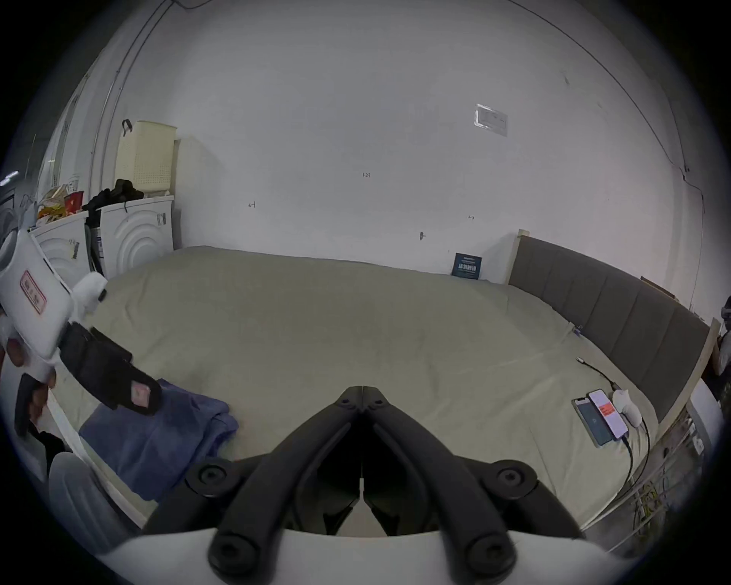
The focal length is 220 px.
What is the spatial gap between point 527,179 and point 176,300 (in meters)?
1.76

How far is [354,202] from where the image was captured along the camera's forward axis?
1069 mm

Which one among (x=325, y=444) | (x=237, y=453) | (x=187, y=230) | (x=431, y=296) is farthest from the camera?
(x=187, y=230)

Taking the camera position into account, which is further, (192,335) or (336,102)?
(336,102)

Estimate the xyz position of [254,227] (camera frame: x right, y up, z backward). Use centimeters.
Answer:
(-64.7, 38.0, -112.2)

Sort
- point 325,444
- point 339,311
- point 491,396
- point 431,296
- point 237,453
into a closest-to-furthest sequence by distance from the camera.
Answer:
point 325,444 < point 237,453 < point 491,396 < point 339,311 < point 431,296

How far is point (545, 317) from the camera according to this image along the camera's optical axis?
63.6 centimetres

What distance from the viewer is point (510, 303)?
76.4 centimetres

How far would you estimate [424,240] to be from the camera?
1.13 metres

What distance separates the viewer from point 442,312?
646 mm

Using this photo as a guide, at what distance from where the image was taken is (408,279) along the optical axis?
3.044 ft

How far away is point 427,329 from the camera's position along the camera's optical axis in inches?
21.33

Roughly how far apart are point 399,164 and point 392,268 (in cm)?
55.2

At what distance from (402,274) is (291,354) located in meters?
0.72

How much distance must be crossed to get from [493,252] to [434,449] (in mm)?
1337

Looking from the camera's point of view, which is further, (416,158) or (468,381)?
(416,158)

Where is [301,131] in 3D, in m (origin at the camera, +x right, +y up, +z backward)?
(-0.345, 0.867, -0.924)

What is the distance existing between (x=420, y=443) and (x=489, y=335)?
579 mm

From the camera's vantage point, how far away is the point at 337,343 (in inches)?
17.62

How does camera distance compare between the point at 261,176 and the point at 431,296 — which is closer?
the point at 431,296

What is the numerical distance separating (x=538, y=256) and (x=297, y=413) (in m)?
1.18

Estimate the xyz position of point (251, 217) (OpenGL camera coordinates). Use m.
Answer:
(-0.662, 0.441, -1.099)

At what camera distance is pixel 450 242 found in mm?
1126
